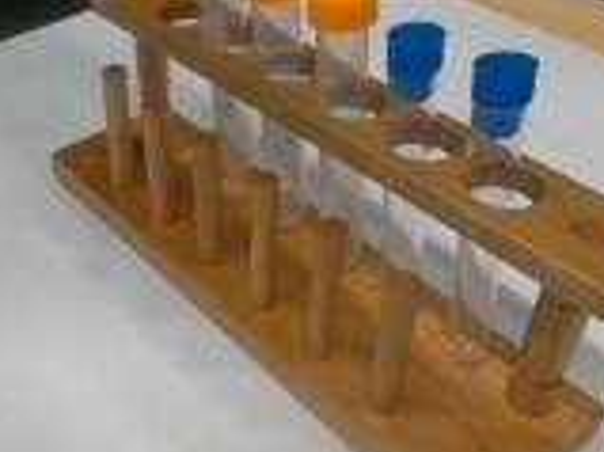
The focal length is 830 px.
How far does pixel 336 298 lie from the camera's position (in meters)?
0.27

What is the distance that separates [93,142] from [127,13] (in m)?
0.07

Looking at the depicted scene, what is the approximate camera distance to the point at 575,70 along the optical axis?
1.578 feet

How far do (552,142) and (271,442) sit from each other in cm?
22.4

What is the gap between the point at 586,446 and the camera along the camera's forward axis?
29.3 cm

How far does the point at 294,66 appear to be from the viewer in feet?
0.98

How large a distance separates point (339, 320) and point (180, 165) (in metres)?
0.11

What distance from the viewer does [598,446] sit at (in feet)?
0.96

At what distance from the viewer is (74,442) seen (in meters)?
0.27

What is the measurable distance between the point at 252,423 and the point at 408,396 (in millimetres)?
53

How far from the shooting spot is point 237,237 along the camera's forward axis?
338mm

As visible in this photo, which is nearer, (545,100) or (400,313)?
(400,313)

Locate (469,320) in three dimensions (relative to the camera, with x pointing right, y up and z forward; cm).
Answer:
(5.3, -3.2, 28.9)

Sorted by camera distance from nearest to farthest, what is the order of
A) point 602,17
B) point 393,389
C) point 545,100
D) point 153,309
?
point 393,389
point 153,309
point 545,100
point 602,17

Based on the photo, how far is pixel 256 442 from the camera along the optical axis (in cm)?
28.1

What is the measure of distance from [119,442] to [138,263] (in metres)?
0.09

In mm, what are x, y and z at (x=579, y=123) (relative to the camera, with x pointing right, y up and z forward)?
(130, 49, 443)

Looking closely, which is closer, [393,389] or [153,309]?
[393,389]

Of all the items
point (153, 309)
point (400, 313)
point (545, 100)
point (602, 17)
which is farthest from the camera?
point (602, 17)

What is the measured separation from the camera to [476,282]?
27.8 cm

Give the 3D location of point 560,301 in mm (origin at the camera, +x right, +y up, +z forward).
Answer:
(70, -22, 251)
